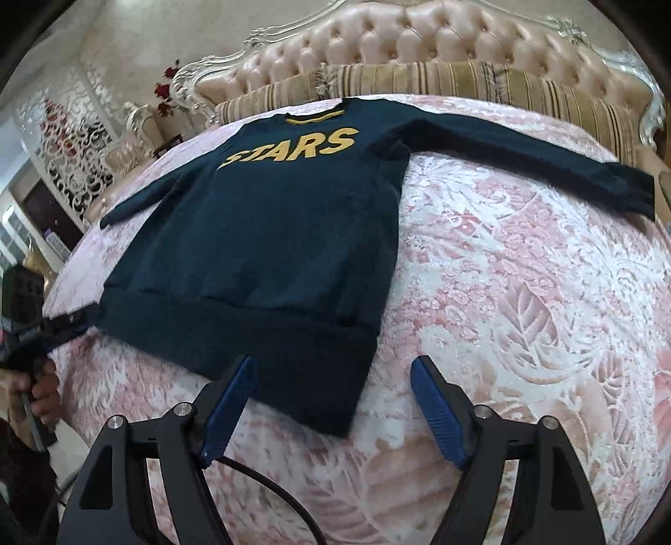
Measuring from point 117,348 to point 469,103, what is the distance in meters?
0.652

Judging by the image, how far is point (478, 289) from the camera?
4.94 inches

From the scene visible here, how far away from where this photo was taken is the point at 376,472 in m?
0.088

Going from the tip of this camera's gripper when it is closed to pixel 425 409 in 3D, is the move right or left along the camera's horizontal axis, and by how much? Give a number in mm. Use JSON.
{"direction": "right", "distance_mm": 36}

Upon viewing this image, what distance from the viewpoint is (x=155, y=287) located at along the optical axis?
0.195 meters

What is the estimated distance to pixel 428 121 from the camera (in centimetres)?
22.0

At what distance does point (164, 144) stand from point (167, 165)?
1.186 meters

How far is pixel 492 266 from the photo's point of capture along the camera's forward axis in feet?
0.430

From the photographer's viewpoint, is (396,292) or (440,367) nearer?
(440,367)

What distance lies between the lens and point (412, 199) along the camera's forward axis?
0.611 ft

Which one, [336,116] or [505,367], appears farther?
[336,116]

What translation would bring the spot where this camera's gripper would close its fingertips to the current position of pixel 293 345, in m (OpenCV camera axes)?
(-0.021, -0.008, 0.000)

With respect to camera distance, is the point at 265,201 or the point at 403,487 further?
the point at 265,201

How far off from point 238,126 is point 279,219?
0.564 m

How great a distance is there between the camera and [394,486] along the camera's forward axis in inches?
3.22

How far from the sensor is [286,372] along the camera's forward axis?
12.2 cm

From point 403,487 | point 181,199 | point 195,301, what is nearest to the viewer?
point 403,487

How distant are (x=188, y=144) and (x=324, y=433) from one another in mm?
903

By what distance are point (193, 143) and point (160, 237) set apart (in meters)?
0.598

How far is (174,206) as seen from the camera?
29.4cm

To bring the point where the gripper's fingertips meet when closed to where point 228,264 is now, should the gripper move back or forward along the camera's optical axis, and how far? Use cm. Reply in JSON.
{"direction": "forward", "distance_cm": 5.4}

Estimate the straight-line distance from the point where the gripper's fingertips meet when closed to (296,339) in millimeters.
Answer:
22

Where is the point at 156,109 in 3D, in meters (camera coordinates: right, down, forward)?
(-1.236, -1.275, 1.167)

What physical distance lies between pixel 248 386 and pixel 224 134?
26.63 inches

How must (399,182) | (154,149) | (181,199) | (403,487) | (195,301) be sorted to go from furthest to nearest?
1. (154,149)
2. (181,199)
3. (399,182)
4. (195,301)
5. (403,487)

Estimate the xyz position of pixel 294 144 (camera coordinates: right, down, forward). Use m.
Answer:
(-0.048, -0.187, 0.292)

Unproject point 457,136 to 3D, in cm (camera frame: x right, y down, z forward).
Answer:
(12.7, -15.7, 20.6)
